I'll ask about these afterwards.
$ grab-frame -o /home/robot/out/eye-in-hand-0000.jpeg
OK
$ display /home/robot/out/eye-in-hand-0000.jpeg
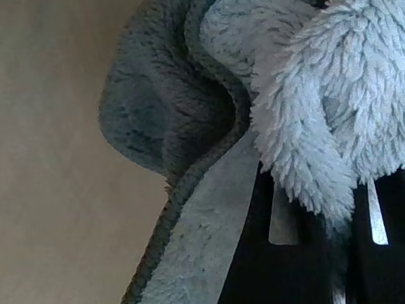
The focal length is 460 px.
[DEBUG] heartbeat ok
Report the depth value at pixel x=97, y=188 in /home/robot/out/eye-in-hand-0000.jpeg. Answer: That's 10.8 inches.
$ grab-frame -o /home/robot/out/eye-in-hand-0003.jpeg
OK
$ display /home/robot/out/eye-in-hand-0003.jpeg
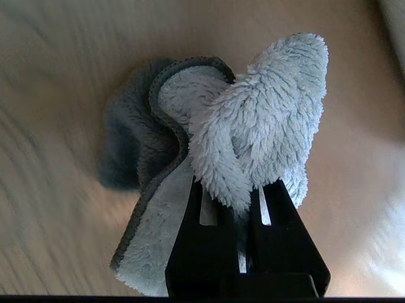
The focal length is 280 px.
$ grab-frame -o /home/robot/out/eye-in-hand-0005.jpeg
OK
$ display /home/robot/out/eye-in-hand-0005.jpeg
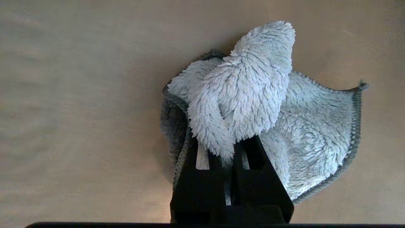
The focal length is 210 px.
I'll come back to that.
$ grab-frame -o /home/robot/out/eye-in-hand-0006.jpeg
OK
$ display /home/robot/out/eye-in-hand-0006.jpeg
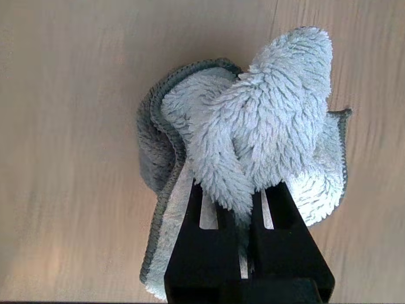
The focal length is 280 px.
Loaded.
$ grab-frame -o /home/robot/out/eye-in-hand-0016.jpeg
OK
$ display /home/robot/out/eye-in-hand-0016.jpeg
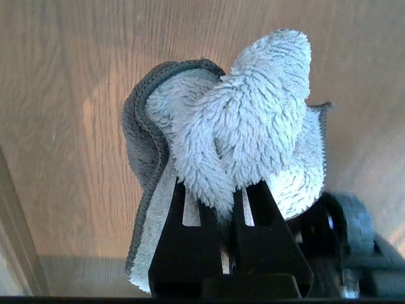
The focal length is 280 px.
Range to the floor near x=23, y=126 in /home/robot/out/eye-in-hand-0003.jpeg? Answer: Roughly 5.0 inches.
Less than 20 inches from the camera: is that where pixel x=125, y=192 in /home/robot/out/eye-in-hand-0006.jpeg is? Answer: Yes
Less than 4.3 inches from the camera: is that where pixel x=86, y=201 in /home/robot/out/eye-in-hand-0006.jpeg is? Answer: No
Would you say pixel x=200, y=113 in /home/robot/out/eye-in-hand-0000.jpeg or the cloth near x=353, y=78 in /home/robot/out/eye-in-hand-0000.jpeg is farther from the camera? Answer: Pixel x=200, y=113 in /home/robot/out/eye-in-hand-0000.jpeg.
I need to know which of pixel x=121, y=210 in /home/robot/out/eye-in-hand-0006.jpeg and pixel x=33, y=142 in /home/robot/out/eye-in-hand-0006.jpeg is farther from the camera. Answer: Pixel x=121, y=210 in /home/robot/out/eye-in-hand-0006.jpeg, by depth.
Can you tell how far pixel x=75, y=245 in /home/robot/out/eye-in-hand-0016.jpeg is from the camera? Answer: It's about 23.9 inches away.
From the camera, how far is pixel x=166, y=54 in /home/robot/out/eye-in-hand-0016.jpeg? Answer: Approximately 14.1 inches.
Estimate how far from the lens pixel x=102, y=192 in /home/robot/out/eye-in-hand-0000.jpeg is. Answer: Close to 10.9 inches.
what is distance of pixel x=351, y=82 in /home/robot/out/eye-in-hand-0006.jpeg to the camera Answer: 10.0 inches from the camera.
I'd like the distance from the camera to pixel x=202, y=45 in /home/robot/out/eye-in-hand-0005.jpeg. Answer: Close to 6.5 inches.
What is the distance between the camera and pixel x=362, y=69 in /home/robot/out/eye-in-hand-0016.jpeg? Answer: About 15.7 inches from the camera.
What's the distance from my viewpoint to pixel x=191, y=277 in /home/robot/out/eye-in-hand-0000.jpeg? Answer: Roughly 4.8 inches from the viewpoint.
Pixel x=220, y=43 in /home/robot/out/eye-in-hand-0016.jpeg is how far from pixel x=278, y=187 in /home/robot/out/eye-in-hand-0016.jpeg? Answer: Just about 11.2 inches.
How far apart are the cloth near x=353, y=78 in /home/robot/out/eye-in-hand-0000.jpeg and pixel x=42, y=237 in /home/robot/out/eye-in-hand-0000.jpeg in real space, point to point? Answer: Around 9.1 inches, point to point.
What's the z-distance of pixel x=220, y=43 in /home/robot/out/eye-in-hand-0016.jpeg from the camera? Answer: It's roughly 14.0 inches from the lens.
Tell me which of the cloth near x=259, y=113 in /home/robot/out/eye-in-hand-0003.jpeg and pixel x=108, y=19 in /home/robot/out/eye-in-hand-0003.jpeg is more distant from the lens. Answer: I think pixel x=108, y=19 in /home/robot/out/eye-in-hand-0003.jpeg.
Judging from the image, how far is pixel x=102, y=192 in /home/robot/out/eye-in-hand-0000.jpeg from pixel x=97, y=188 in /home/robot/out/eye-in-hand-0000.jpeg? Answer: Around 0.2 inches, point to point.
